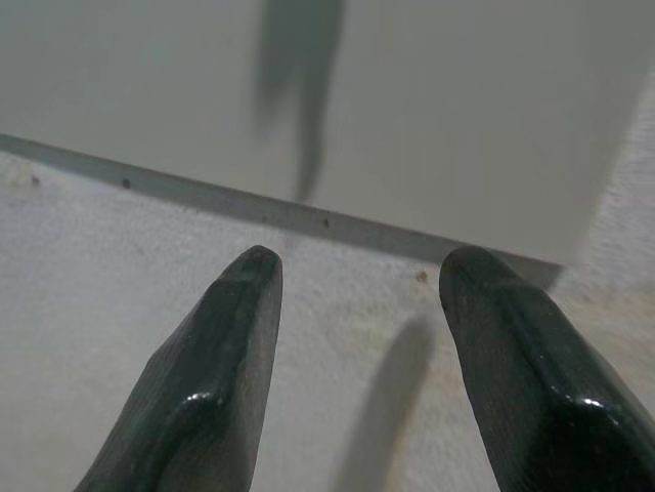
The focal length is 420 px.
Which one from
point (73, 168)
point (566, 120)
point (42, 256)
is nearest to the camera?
point (566, 120)

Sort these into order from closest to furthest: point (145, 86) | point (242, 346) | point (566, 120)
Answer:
1. point (242, 346)
2. point (566, 120)
3. point (145, 86)

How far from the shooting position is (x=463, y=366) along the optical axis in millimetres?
99

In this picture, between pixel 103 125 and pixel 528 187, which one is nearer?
pixel 528 187

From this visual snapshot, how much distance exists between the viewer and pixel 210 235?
0.14 m

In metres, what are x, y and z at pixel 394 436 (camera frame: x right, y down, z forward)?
(0.022, 0.063, 0.135)

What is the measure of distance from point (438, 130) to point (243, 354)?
2.62 inches

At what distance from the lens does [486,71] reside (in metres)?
0.09

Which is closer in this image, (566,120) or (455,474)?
(566,120)

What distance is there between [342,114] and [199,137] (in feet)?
0.15

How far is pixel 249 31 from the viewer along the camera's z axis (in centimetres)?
10.3

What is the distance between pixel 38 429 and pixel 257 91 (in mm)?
225

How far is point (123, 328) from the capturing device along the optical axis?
0.549 ft

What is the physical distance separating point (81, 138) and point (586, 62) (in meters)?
0.15

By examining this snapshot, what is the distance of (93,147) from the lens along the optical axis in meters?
0.14

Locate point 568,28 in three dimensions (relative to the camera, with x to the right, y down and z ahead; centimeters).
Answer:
(4.7, -4.2, 8.1)

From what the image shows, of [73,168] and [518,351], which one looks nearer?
[518,351]

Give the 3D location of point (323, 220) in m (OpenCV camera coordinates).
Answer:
(-0.001, -0.006, 0.119)

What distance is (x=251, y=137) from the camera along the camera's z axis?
0.11m

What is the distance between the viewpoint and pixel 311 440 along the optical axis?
0.488ft

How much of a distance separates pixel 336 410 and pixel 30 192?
0.14 meters

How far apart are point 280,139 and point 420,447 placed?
10.4cm

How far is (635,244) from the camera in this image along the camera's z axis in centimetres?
9.3
